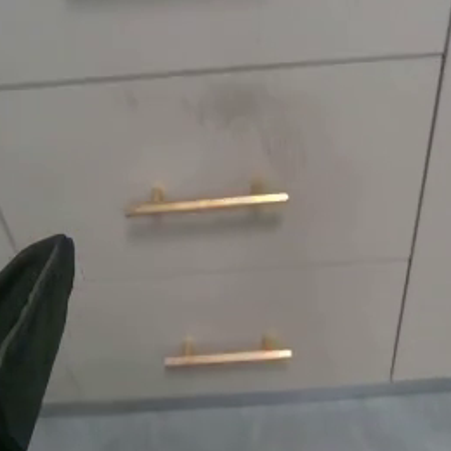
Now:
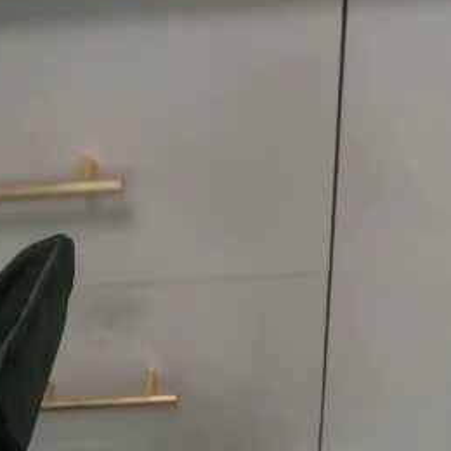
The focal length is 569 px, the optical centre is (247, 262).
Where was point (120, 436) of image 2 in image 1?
[221, 261]
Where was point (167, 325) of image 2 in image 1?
[292, 107]
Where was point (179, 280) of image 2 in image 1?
[313, 46]
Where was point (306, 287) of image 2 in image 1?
[427, 61]
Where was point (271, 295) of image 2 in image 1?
[394, 71]
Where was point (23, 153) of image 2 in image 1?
out of view
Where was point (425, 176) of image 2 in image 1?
out of view
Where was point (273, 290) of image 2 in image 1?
[397, 64]
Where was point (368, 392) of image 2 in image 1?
out of view
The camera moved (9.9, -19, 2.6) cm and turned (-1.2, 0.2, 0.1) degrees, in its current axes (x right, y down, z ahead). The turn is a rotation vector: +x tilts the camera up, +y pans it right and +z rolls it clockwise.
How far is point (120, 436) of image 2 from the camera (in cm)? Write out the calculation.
Same point in image 1: (221, 261)
Lens distortion: small
With the camera's turn undone = (221, 261) rotated by (1.2, -0.2, -0.1) degrees = (219, 249)
Disparity in y = 249 - 436 = -187 px
Pixels from centre = 249 - 262 = -13 px
Depth = (focal length * move down - pixels from centre * move ahead) / disparity = (569 * (-19) - (-13) * 2.6) / (-187) = (-10811 - (-33.8)) / (-187) = -10777.2 / (-187) = 57.6 cm
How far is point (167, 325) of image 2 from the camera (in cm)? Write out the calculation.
Same point in image 1: (292, 107)
Lens distortion: small
With the camera's turn undone = (292, 107) rotated by (1.2, -0.2, -0.1) degrees = (290, 94)
Disparity in y = 94 - 325 = -231 px
Pixels from centre = 94 - 262 = -168 px
Depth = (focal length * move down - pixels from centre * move ahead) / disparity = (569 * (-19) - (-168) * 2.6) / (-231) = (-10811 - (-436.8)) / (-231) = -10374.2 / (-231) = 44.9 cm
